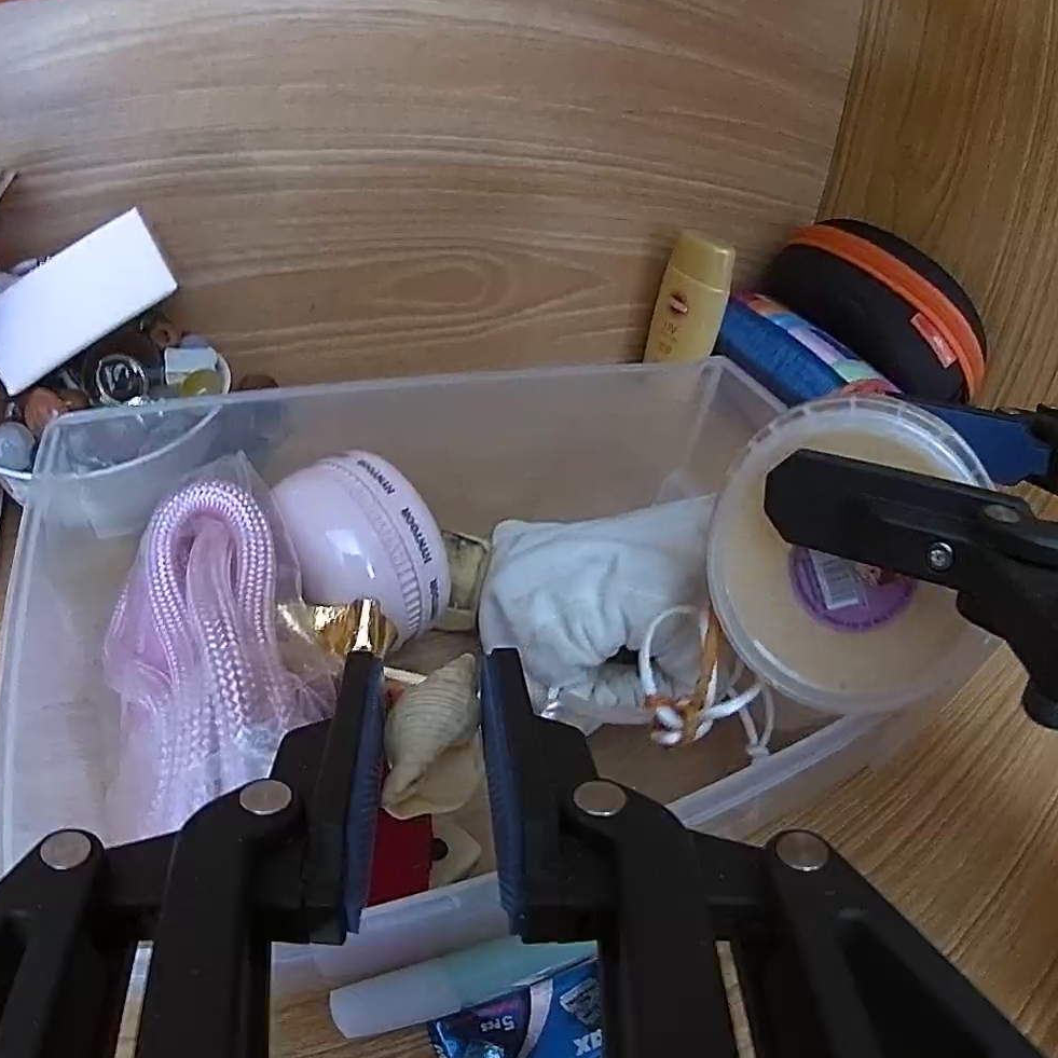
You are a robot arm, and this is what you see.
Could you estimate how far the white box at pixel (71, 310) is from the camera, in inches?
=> 7.6 in.
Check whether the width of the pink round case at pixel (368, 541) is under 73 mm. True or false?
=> True.
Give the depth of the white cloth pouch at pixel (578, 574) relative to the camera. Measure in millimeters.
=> 178 mm.
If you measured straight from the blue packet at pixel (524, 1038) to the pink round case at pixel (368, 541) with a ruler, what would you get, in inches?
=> 5.3 in.
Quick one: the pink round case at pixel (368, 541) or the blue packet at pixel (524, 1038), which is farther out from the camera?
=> The pink round case.
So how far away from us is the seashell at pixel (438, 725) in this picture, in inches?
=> 4.7 in.
